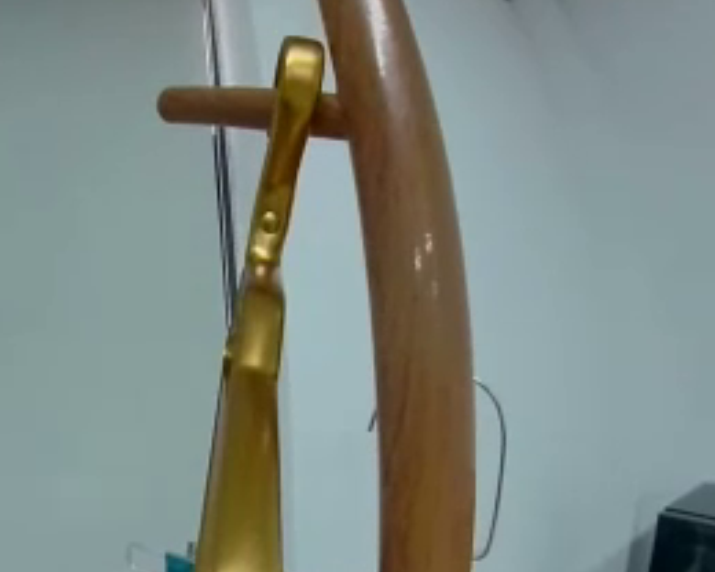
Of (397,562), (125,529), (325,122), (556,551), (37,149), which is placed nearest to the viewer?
(397,562)

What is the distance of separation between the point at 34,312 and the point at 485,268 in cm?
99.0

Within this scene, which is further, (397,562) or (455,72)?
(455,72)

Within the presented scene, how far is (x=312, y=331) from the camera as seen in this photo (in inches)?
29.15

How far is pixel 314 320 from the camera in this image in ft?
2.457

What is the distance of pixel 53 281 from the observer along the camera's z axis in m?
0.699

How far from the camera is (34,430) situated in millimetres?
595

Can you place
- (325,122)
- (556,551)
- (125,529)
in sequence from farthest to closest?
(556,551) → (125,529) → (325,122)

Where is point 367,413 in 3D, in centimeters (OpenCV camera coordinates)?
(2.5, 23.0, 76.6)

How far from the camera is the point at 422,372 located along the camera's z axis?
13.4 cm

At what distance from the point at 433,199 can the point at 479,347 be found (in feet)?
2.900

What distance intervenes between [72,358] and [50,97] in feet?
2.035

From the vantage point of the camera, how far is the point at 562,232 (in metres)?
1.275

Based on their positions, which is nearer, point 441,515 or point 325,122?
point 441,515

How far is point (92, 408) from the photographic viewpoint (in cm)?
67.5

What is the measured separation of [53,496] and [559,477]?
4.197ft

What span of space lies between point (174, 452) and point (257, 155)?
63.8 centimetres

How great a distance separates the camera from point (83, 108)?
832 millimetres

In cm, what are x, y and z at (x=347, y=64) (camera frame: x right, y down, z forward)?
(0.0, -8.1, 15.8)

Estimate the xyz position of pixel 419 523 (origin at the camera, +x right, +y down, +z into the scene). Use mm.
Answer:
(24, 73, 124)

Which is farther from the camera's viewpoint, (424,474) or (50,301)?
(50,301)

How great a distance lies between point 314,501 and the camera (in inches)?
26.43

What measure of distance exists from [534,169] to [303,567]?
119.0 cm
